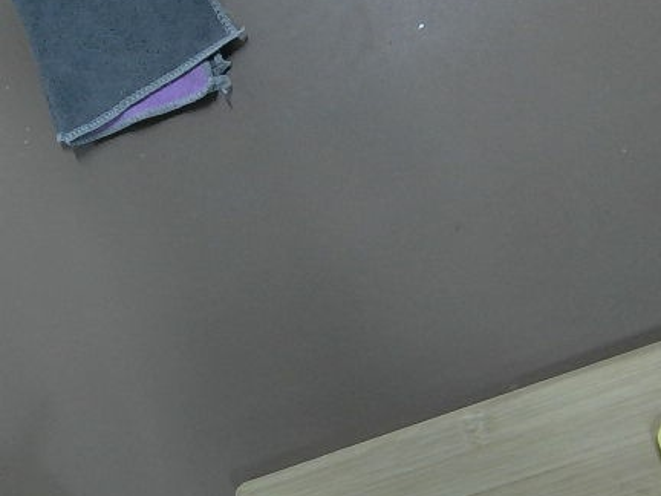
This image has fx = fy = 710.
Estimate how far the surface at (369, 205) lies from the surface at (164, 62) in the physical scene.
0.159 m
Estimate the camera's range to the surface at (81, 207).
0.452 m
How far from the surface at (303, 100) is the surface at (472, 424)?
0.212 m
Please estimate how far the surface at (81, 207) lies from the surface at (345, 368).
0.199 m
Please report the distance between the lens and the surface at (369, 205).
0.425 m
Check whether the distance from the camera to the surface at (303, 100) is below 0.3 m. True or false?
False
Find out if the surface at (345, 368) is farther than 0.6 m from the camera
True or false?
False
